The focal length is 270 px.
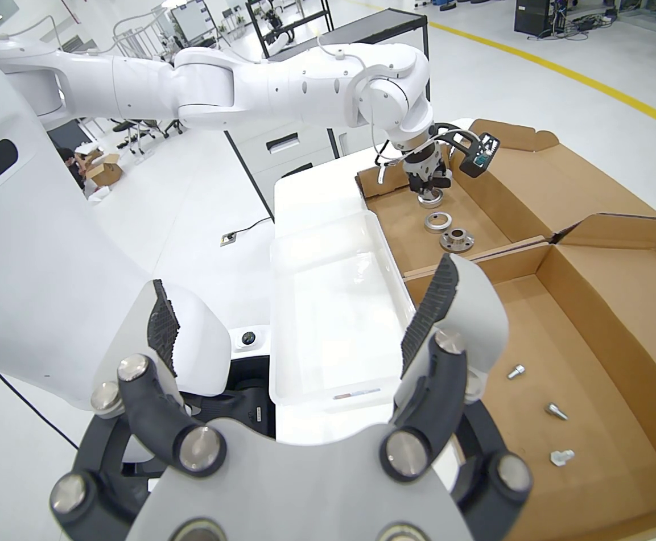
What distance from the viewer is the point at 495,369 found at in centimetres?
36.7

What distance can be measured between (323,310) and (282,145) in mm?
769

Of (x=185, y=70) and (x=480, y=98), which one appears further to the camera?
(x=480, y=98)

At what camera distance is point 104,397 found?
67mm

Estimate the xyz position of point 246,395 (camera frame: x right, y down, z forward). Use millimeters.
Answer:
(-149, 224, 479)

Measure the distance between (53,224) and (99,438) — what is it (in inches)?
13.83

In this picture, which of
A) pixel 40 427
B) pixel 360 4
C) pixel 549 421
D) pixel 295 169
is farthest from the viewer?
pixel 360 4

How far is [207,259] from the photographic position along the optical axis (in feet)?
6.34

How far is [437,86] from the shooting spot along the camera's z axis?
2.60m

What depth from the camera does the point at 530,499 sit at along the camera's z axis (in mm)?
276

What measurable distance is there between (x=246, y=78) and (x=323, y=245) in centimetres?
30.7

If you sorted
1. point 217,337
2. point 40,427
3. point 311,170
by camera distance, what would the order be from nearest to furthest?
point 217,337, point 311,170, point 40,427

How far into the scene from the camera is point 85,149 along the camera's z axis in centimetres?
369.3

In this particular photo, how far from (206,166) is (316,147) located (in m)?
2.52

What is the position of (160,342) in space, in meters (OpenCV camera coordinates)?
(-0.055, 0.024, 0.085)

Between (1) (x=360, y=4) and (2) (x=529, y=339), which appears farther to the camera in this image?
(1) (x=360, y=4)

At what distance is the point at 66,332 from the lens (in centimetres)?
29.7

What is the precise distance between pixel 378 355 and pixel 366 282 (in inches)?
5.47

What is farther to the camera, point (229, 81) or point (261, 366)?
point (261, 366)

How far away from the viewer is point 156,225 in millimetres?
2529

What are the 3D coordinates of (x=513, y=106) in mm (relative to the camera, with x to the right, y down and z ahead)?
(1417, -1256, 2048)

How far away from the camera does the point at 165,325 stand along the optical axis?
0.304 ft

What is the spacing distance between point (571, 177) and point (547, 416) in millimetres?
499
